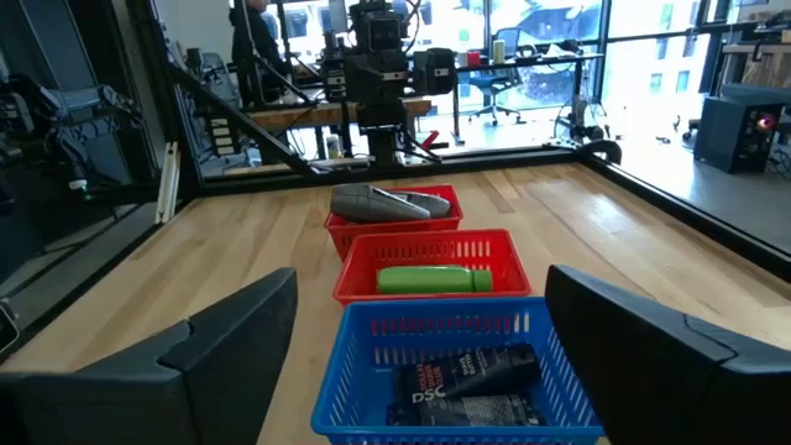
In this image, how far are the gripper's fingertips from the red basket seen at (476,249) in inches? A rough figure will do. Leave out the unit. -> 12
The blue basket seen at (393,333): lateral and vertical shift needed to align the TCP in inches? A rough figure will do. Leave out the unit. Positive means right and down. -> 0, 5
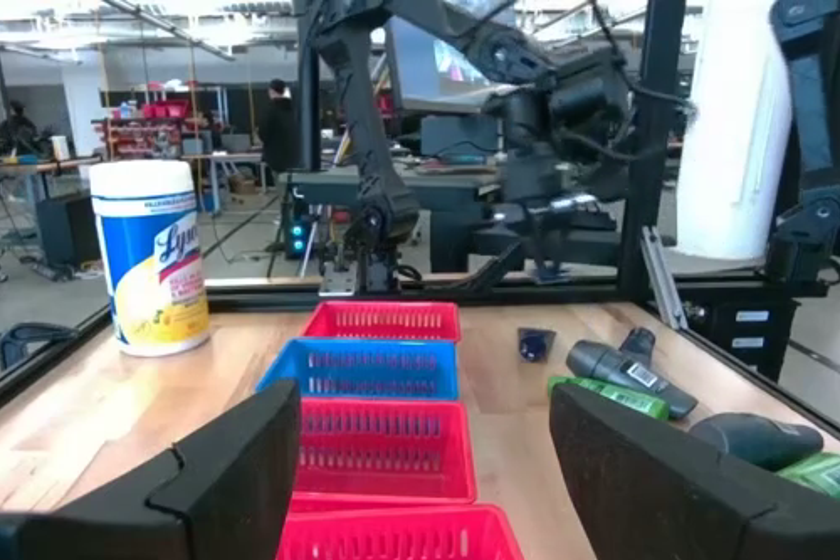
In this image, how far are the gripper's fingertips from the red basket seen at (404,555) in inches? A rough figure will do. Leave out the unit. -> 8
The green PERT bottle seen at (830,473): lateral and vertical shift needed to align the TCP in inches? A rough figure will do. Leave out the unit. Positive means right and down. -> 11, 6
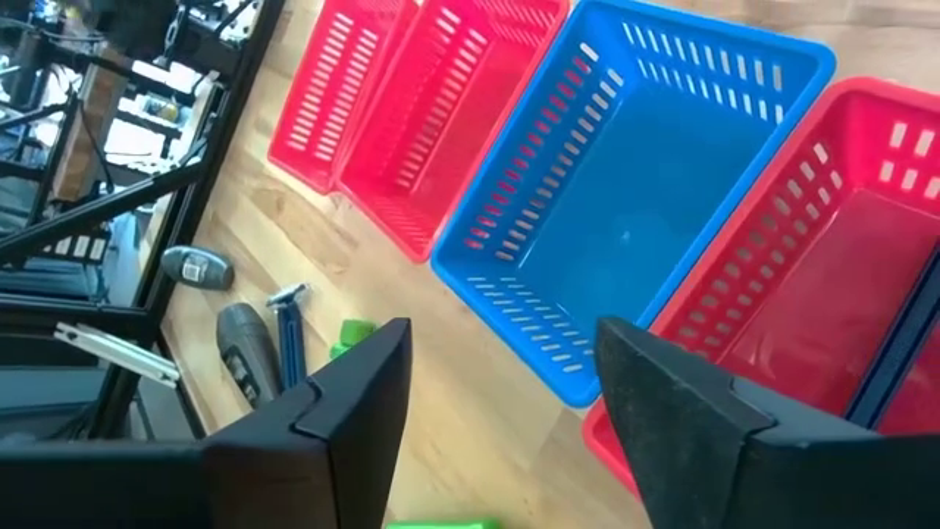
In this image, how far are the gripper's fingertips from the blue basket seen at (670,94) in inches? A rough figure will do. Leave out the unit. -> 8
The red basket seen at (360,28): lateral and vertical shift needed to align the TCP in inches? A rough figure will do. Leave out the unit. Use signs: + is right and down. -> -4, -4
